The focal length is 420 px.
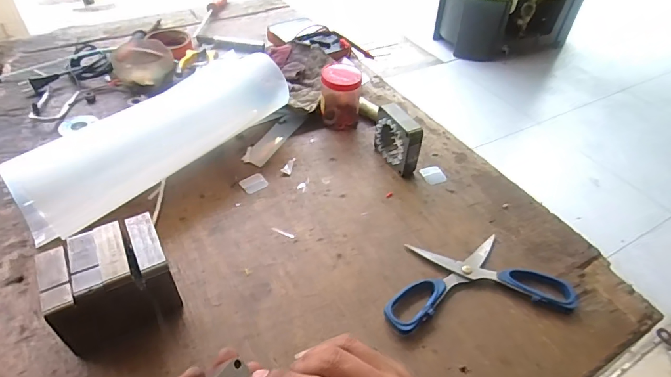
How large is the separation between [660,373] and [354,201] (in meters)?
0.822

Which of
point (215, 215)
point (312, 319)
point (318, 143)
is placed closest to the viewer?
point (312, 319)

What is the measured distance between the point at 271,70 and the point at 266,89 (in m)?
0.028

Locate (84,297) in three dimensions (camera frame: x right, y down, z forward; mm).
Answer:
(-210, 91, 354)

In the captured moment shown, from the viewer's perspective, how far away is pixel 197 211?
52.1cm

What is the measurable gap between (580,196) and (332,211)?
54.95 inches

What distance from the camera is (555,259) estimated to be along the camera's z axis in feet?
1.594

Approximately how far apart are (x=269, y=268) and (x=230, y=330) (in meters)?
0.077

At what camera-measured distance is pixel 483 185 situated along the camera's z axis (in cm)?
57.6

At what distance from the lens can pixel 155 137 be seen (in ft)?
1.888

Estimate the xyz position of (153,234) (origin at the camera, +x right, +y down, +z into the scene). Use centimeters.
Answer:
(-17.1, 4.3, 39.7)

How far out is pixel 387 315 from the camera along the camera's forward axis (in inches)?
16.43

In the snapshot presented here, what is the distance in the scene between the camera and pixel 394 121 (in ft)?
1.816

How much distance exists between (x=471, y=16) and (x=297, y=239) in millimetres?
2049

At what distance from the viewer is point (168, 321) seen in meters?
0.419

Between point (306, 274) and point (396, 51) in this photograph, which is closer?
point (306, 274)

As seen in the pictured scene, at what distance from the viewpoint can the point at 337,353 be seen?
0.892 feet

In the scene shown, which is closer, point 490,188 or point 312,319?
point 312,319

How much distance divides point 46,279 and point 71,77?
485 mm

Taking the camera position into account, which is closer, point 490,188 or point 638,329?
point 638,329

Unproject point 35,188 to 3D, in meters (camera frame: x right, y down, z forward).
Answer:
(-0.346, 0.000, 0.490)

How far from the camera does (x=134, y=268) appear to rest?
0.374m

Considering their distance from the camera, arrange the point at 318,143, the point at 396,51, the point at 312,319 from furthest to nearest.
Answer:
1. the point at 396,51
2. the point at 318,143
3. the point at 312,319
